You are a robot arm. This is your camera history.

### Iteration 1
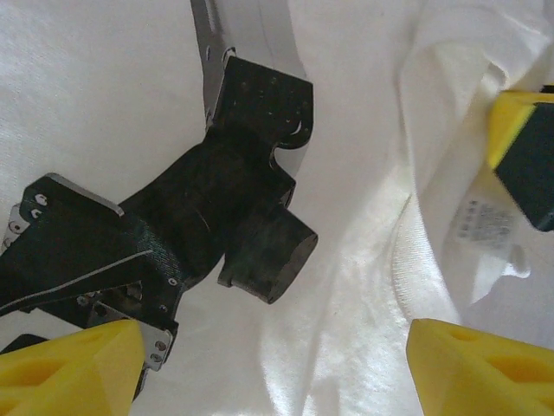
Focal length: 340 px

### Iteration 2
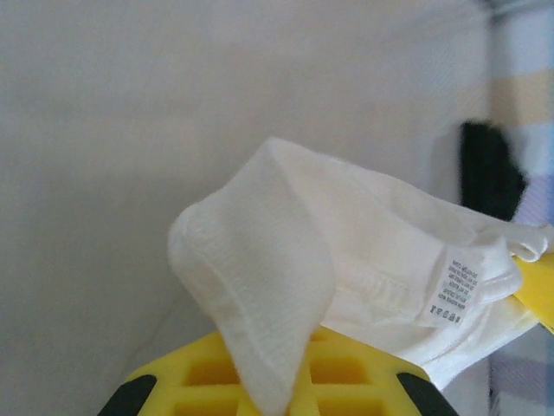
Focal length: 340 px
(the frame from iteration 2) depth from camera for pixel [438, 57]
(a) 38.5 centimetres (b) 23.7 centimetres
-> a
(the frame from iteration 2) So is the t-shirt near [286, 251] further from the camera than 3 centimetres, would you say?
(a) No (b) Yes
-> b
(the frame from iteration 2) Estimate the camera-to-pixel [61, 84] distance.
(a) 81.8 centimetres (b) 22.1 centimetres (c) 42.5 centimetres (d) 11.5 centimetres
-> d
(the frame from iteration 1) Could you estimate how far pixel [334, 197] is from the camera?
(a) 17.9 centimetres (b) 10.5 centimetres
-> a
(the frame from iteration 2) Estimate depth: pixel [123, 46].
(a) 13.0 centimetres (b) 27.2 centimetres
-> a
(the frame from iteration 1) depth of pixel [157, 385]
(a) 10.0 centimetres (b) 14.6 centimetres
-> b
